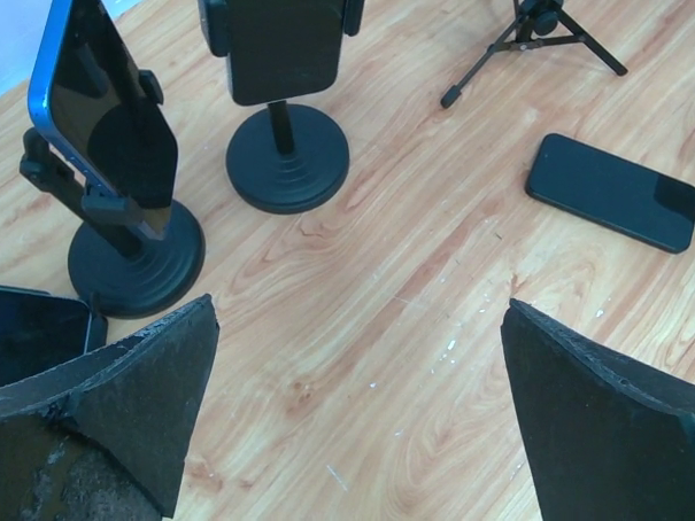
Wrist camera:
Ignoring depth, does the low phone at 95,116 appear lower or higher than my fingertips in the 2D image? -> Higher
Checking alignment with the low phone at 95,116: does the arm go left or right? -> Left
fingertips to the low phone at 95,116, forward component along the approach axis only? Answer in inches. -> Around 4 inches
